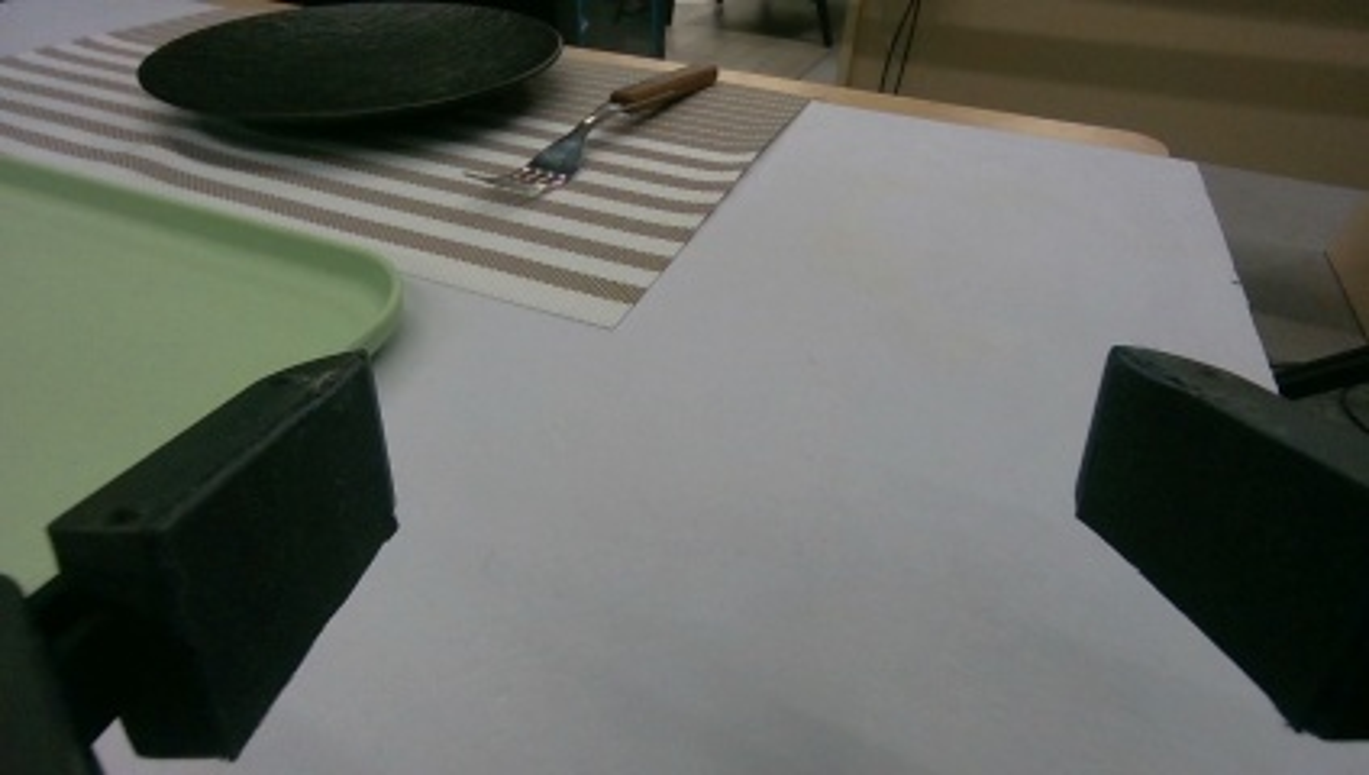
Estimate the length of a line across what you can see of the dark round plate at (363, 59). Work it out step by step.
Actual span ~ 20.2 cm
Opposite edges: (140, 76), (558, 46)
Apparent span = sqrt((558 - 140)**2 + (76 - 46)**2) = 419 px
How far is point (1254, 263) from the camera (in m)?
1.61
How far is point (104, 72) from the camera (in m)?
0.40
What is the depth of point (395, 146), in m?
0.33
